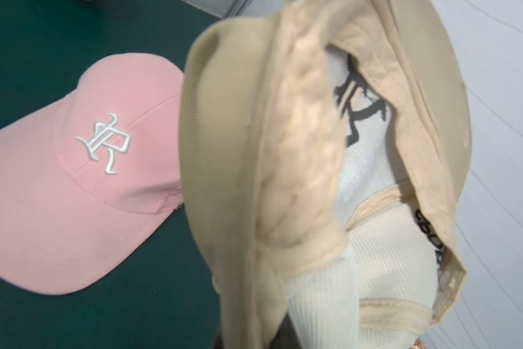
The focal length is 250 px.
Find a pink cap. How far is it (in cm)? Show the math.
Pixel: (55, 196)
Edge pixels: (35, 111), (131, 253)
Size in the image = √((131 − 35)² + (253 − 111)²) = 171 px
Real size ≈ 17.6 cm
Depth = focal length × real size ÷ size in the image = 250 × 17.6 ÷ 171 = 25.7 cm
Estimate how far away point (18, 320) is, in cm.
19.7
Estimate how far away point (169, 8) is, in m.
0.584
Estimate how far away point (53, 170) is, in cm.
24.3
